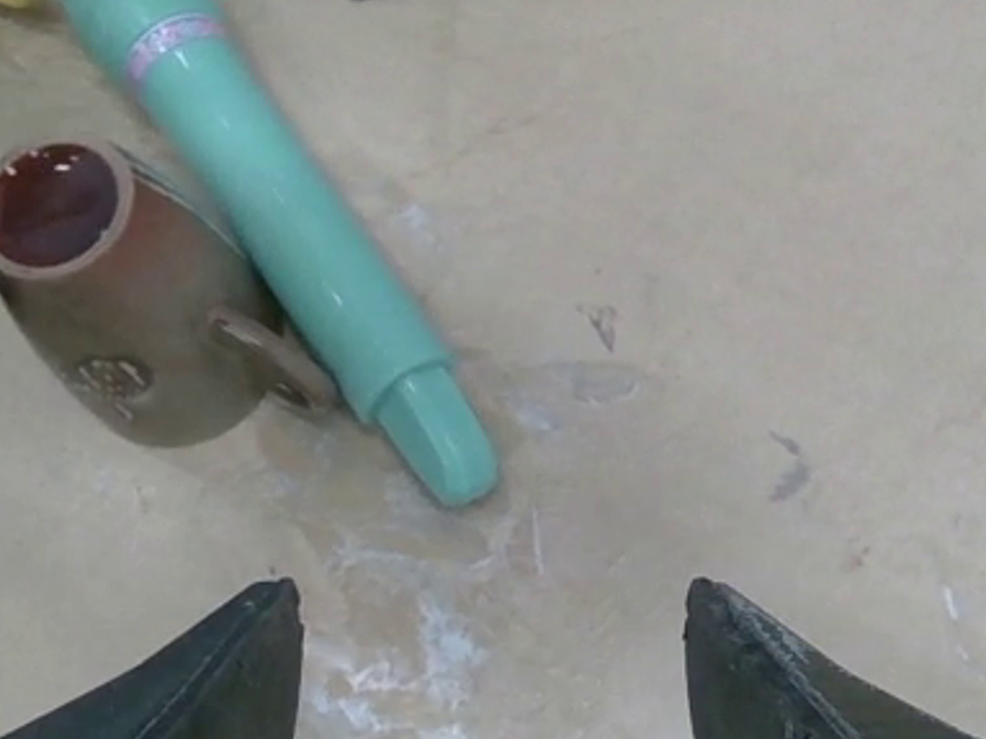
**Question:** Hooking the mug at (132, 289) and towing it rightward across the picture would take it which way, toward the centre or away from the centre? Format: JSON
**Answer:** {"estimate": "toward the centre"}

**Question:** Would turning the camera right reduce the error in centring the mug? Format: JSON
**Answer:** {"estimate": "no"}

